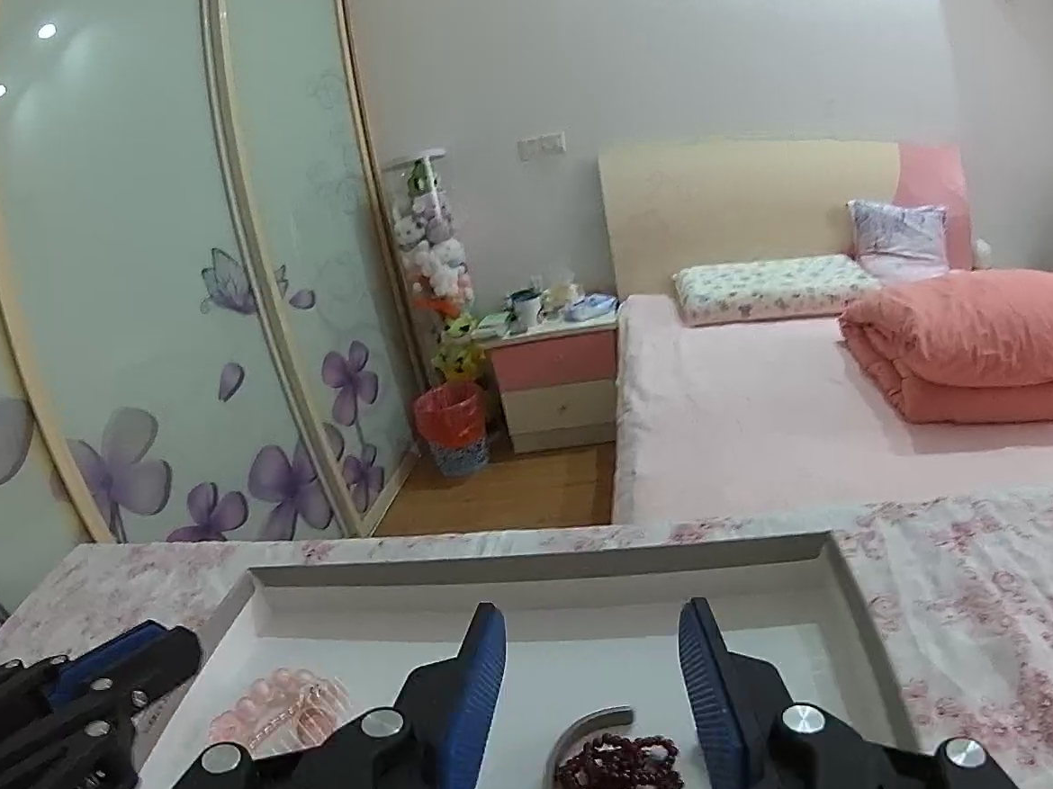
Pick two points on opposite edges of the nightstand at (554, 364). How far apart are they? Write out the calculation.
Real size: about 45.9 cm
Endpoints: (549, 321), (566, 446)
Size in the image = sqrt((566 - 549)^2 + (446 - 321)^2) = 126 px
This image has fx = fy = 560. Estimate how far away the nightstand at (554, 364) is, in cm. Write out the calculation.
Depth = focal length * real size / size in the image = 560 * 45.9 / 126 = 204.0 cm
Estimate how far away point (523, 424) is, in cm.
200.2
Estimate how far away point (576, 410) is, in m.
1.96
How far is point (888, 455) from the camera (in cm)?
89.7
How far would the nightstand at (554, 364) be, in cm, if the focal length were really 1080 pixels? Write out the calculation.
Depth = focal length * real size / size in the image = 1080 * 45.9 / 126 = 393.4 cm
